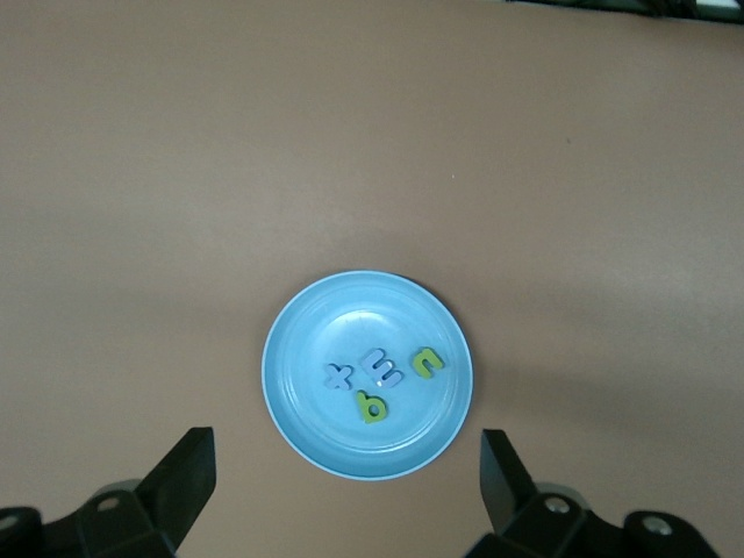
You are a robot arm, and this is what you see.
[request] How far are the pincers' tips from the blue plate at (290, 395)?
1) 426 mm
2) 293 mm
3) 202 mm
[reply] 2) 293 mm
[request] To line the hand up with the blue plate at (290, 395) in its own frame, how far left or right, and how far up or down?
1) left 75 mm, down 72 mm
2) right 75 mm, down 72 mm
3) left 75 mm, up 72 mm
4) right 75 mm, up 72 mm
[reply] 1) left 75 mm, down 72 mm
